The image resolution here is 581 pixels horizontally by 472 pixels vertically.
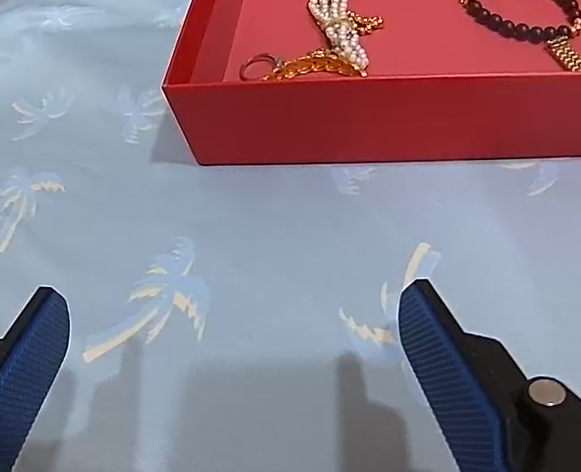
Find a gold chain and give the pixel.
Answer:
(310, 63)

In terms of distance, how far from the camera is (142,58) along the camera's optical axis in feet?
0.96

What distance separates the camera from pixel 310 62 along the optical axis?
0.809 ft

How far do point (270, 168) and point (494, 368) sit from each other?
0.498 feet

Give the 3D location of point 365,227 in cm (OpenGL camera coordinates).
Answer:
(2.8, 0.3, -19.4)

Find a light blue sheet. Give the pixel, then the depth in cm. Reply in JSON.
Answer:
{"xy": [59, 208], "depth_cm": 22.1}

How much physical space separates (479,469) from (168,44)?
290 mm

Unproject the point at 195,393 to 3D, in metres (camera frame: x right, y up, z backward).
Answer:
(-0.028, -0.050, -0.156)

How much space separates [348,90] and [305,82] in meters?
0.02

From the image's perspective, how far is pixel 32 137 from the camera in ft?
0.86

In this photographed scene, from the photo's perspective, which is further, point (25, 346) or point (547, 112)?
point (547, 112)

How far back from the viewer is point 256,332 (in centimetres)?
16.9

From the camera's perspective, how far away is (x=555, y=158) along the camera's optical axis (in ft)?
0.66

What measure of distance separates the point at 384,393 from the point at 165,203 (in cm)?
12.0

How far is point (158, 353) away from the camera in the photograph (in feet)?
0.55

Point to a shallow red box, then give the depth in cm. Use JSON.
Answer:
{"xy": [451, 113], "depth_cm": 18.5}

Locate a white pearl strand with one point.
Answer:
(336, 19)

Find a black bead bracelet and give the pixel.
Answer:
(520, 2)

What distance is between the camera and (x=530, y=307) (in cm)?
16.1

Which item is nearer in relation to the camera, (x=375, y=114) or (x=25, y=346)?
(x=25, y=346)

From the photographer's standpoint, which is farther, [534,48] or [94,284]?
[534,48]

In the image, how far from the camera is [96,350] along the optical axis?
169 millimetres
